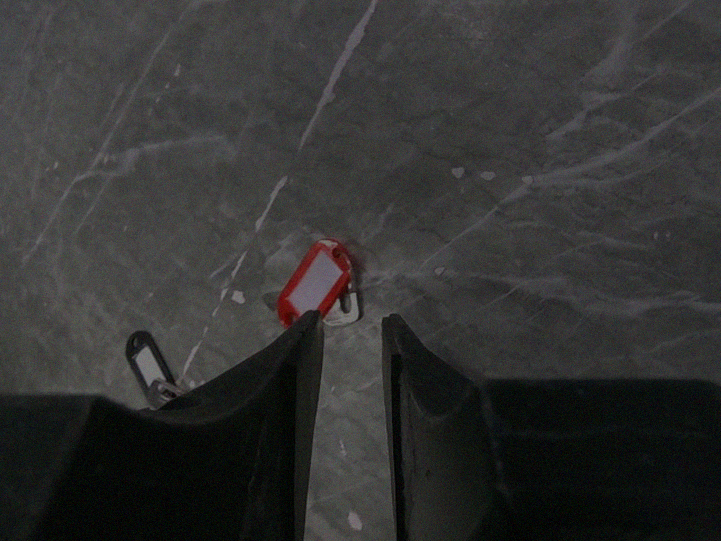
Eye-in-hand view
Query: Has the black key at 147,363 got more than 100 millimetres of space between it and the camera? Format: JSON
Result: {"value": true}
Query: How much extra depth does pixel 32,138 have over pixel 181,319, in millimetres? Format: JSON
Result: {"value_mm": 92}
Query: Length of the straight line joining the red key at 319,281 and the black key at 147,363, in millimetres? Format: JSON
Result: {"value_mm": 136}
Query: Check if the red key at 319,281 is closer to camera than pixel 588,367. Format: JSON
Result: {"value": false}
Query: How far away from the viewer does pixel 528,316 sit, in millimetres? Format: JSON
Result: {"value_mm": 144}
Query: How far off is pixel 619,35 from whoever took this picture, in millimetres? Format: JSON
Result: {"value_mm": 129}
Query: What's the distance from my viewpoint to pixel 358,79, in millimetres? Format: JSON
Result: {"value_mm": 177}
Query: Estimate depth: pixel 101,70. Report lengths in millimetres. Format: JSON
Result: {"value_mm": 278}
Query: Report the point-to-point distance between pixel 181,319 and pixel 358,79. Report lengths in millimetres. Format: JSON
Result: {"value_mm": 155}
